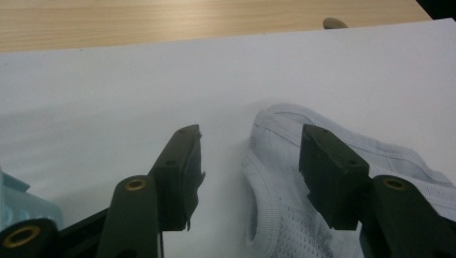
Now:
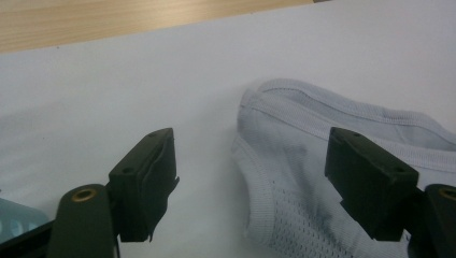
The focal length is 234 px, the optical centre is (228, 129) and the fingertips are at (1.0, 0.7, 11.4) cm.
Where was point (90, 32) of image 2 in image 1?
[111, 36]
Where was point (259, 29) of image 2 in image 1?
[270, 50]
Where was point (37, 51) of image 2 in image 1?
[62, 51]
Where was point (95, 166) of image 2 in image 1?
[108, 166]
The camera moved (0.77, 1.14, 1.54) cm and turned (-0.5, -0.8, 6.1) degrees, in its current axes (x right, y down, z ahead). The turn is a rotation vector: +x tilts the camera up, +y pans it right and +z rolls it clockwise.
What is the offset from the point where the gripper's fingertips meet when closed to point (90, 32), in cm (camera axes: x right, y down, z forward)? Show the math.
Match in image 1: (111, 36)
Lens distortion: small
Without the rotation = (111, 36) rotated by (0.5, 0.8, -6.1) degrees = (105, 47)
Shift in x = 105 - 90 = 15 px
Pixels from centre = 105 - 228 = -123 px
Depth = (focal length × move right - pixels from centre × move ahead) / shift = (234 × 0.77 - (-123) × 1.54) / 15 = (180.18 - (-189.42)) / 15 = 369.6 / 15 = 24.6 cm
Right of the camera = (x - centre x) × depth / focal length = (90 - 228) × 24.6 / 234 = -14.5 cm
Down from the camera = (y - centre y) × depth / focal length = (32 - 129) × 24.6 / 234 = -10.2 cm
From the fingertips = (right, down, depth) - fingertips = (-14.5, -10.2, 24.6) - (1.0, 0.7, 11.4) = (-15.5, -10.9, 13.2) cm
If I closed now, would that point be between the fingertips? no
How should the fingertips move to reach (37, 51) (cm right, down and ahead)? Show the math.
Match in image 1: (62, 51)
Lens distortion: small
Without the rotation = (62, 51) rotated by (0.5, 0.8, -6.1) degrees = (59, 67)
Shift in x = 59 - 37 = 22 px
Pixels from centre = 59 - 228 = -169 px
Depth = (focal length × move right - pixels from centre × move ahead) / shift = (234 × 0.77 - (-169) × 1.54) / 22 = (180.18 - (-260.26)) / 22 = 440.44 / 22 = 20.0 cm
Right of the camera ≈ -16.5 cm
Down from the camera ≈ -6.8 cm
From the fingertips = (right, down, depth) - fingertips = (-16.5, -6.8, 20.0) - (1.0, 0.7, 11.4) = (-17.5, -7.5, 8.6) cm
If I closed now, would that point be between the fingertips? no
